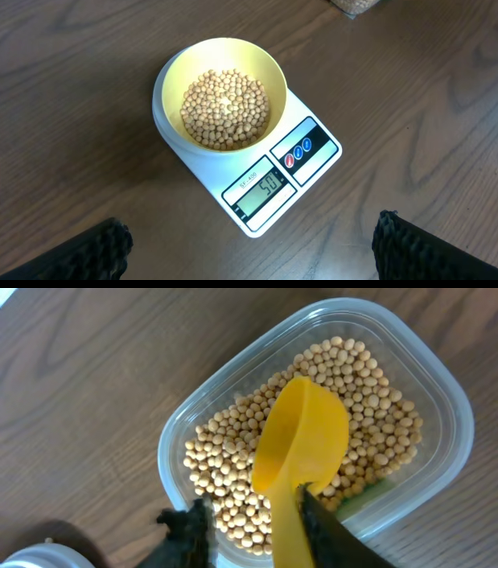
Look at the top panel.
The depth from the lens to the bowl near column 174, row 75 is 26cm.
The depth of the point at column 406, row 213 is 31cm.
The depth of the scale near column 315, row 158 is 31cm.
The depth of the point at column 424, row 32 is 39cm.
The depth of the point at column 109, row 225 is 9cm.
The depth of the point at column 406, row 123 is 35cm.
